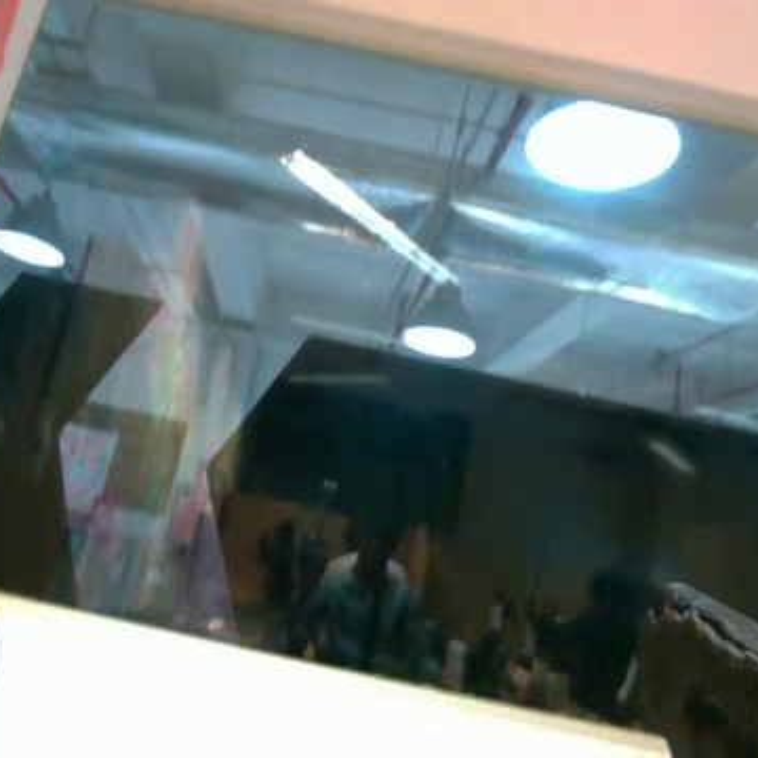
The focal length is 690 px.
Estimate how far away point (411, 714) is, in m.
0.853
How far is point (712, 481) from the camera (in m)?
0.951
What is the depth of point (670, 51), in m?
0.984
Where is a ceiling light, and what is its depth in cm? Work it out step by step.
Pixel: (605, 148)
Edge pixels: (529, 134), (672, 163)
Size in the image = √((672 - 529)² + (163 - 134)²) = 146 px
True size ≈ 21.8 cm
Depth = focal length × true size / size in the image = 690 × 21.8 / 146 = 103.0 cm
